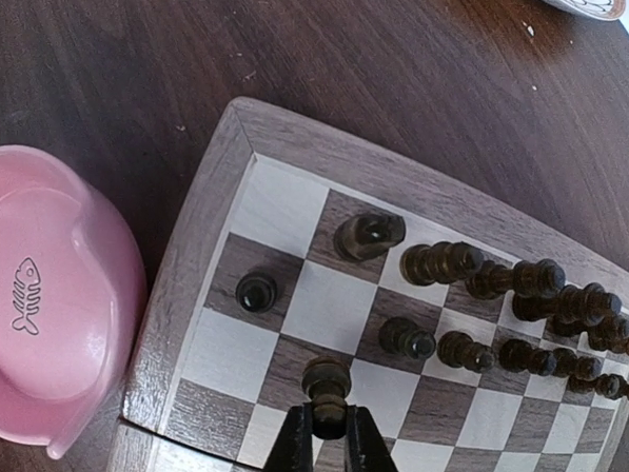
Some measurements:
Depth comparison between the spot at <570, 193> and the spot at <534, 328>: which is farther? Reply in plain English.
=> My answer is the spot at <570, 193>.
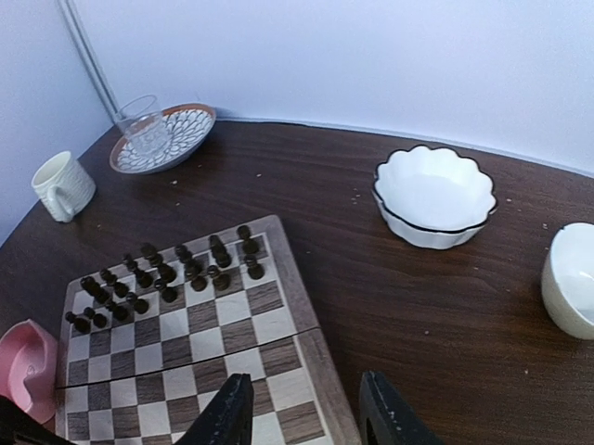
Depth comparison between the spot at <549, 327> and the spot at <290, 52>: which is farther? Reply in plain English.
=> My answer is the spot at <290, 52>.
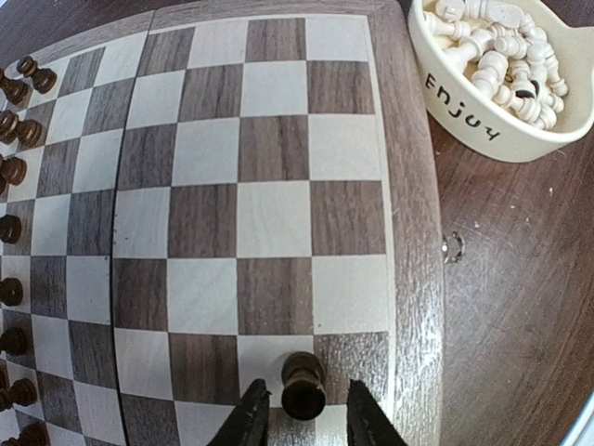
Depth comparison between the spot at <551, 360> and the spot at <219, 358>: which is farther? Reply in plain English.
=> My answer is the spot at <551, 360>.
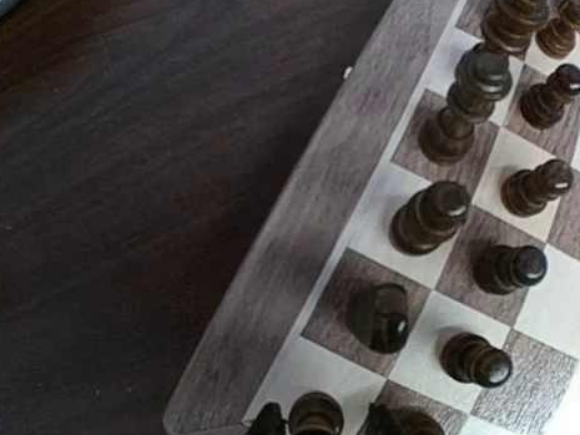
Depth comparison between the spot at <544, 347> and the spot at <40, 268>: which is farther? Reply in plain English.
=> My answer is the spot at <40, 268>.
